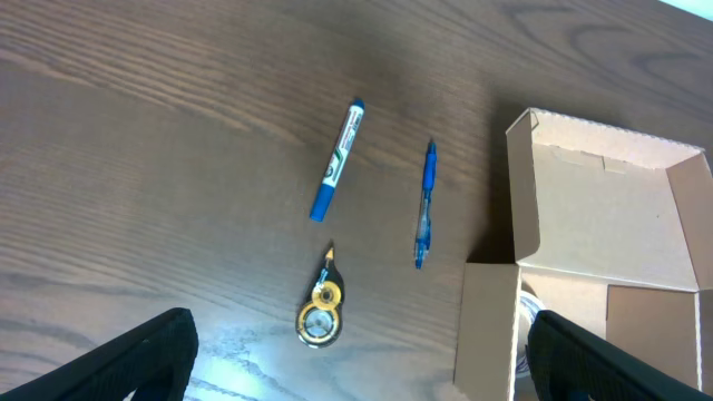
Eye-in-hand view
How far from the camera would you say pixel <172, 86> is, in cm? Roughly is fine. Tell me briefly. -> The distance from the camera to pixel <172, 86> is 38 centimetres.
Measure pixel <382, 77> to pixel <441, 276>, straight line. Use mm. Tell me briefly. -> The straight-line distance between pixel <382, 77> and pixel <441, 276> is 236 millimetres.
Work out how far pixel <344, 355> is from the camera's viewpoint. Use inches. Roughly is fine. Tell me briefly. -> The z-distance from the camera to pixel <344, 355> is 15 inches.
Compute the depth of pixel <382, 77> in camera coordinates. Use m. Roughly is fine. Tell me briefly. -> From the lens, pixel <382, 77> is about 0.42 metres away.
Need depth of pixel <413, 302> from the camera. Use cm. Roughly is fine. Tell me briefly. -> Relative to the camera, pixel <413, 302> sits at a depth of 39 centimetres.
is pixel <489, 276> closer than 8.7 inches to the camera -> No.
